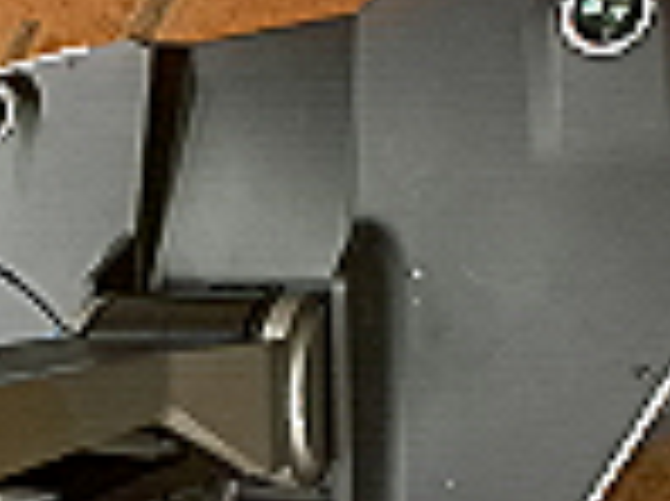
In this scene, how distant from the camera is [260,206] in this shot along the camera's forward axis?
1.686ft

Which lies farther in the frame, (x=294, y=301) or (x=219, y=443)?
(x=294, y=301)

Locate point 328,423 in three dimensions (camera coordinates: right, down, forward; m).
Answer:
(-0.004, 0.109, 0.382)

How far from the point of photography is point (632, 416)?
14.53 inches

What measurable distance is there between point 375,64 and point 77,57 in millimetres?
291

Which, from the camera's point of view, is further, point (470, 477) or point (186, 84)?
point (186, 84)

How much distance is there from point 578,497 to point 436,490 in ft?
0.282

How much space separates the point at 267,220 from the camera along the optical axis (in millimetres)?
508

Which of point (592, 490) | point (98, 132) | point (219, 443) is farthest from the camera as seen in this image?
point (98, 132)

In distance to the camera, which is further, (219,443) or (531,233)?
(531,233)

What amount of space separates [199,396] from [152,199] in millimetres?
283

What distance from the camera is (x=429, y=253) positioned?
41.5 cm

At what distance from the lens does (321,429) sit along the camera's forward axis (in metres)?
0.369

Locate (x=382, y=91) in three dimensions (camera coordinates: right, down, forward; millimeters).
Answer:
(35, -116, 448)

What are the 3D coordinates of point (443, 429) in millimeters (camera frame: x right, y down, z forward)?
(71, 118, 398)

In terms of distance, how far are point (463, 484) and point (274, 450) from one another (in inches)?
5.44

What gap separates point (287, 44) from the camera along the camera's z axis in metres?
0.516

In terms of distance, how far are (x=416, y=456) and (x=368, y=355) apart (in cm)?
7.3

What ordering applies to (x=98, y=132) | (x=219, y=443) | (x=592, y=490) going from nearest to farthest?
(x=219, y=443) < (x=592, y=490) < (x=98, y=132)

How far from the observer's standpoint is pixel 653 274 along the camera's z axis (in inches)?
14.72

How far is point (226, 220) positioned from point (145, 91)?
13.1 cm

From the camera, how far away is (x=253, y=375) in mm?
318

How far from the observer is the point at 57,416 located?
214 mm
